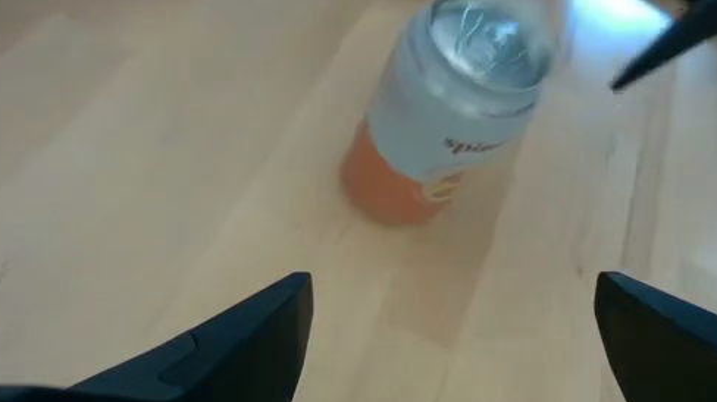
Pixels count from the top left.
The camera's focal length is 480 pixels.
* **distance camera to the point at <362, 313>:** 250 mm
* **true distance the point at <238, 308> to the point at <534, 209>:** 257 mm
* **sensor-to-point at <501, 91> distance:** 181 mm
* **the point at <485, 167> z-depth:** 307 mm
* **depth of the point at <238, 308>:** 86 mm
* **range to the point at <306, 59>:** 307 mm
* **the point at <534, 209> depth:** 303 mm
